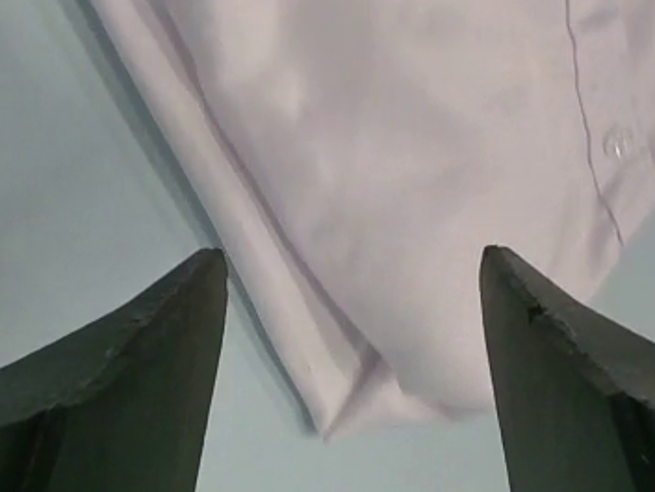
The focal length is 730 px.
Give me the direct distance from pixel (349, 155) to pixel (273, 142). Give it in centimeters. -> 2.3 centimeters
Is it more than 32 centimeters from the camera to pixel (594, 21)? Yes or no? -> no
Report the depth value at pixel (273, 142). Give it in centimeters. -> 17.9 centimeters
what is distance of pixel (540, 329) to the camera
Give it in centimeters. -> 10.1 centimeters
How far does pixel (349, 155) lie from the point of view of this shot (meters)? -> 0.191 meters
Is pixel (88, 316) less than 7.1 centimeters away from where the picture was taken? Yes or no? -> no
